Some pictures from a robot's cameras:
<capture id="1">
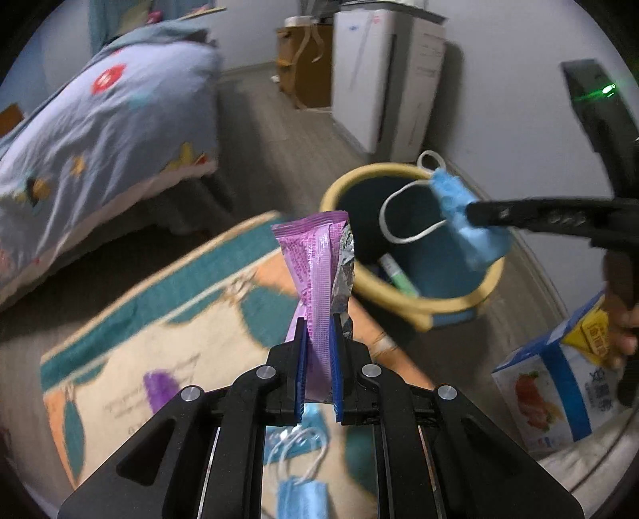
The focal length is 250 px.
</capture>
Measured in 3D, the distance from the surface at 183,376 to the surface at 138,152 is 31.9 cm.
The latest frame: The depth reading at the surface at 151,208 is 39.4 cm.
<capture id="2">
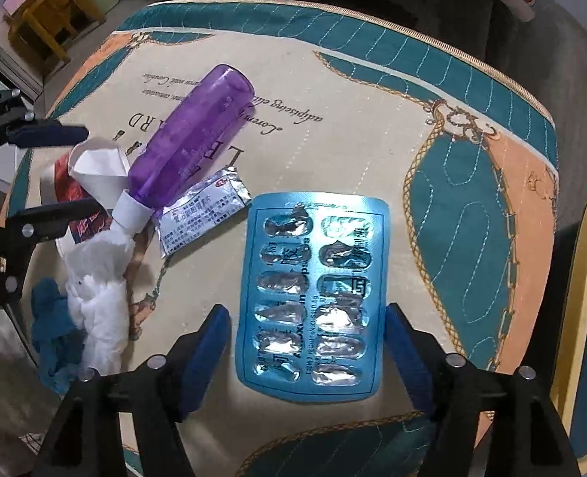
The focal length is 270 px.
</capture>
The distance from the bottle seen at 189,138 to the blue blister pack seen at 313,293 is 10.2 cm.
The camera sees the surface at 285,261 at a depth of 12.0 cm.
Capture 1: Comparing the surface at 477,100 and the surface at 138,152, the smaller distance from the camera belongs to the surface at 138,152.
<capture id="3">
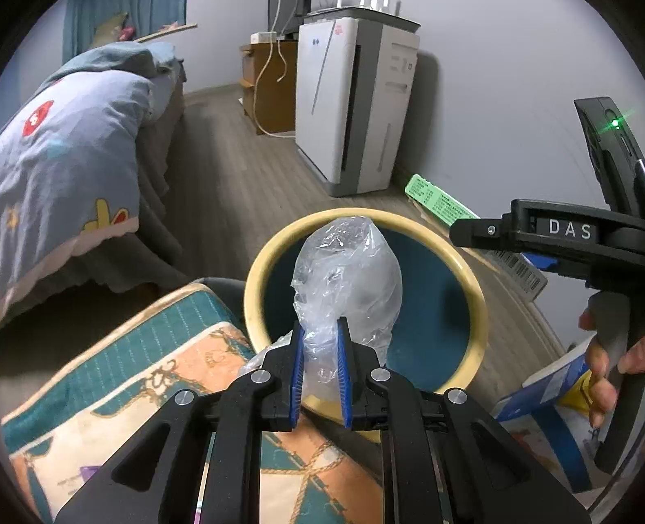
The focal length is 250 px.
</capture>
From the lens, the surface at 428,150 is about 69.2 cm away.
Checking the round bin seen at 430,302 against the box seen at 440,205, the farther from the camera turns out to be the round bin.
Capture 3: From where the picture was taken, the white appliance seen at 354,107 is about 57.9 cm away.
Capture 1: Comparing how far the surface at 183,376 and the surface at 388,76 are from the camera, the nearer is the surface at 183,376.
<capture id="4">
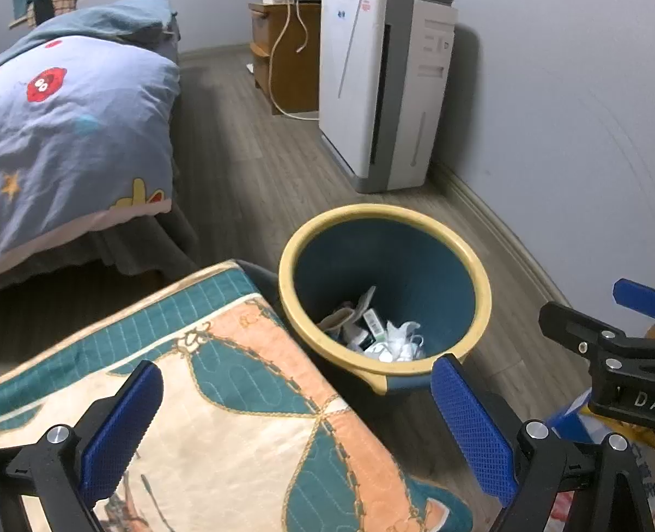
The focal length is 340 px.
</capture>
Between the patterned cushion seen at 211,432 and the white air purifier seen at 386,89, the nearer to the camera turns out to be the patterned cushion.
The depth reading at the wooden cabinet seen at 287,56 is 114.0 cm.
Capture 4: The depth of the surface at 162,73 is 38.7 cm.
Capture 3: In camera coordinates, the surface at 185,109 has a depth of 161.7 cm.
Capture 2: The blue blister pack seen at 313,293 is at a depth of 11.4 cm.
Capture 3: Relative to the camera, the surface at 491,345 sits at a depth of 48.4 cm.
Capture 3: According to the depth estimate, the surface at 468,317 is 24.8 cm from the camera.
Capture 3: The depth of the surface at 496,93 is 39.8 cm.
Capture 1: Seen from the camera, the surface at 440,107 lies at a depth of 68.3 cm.
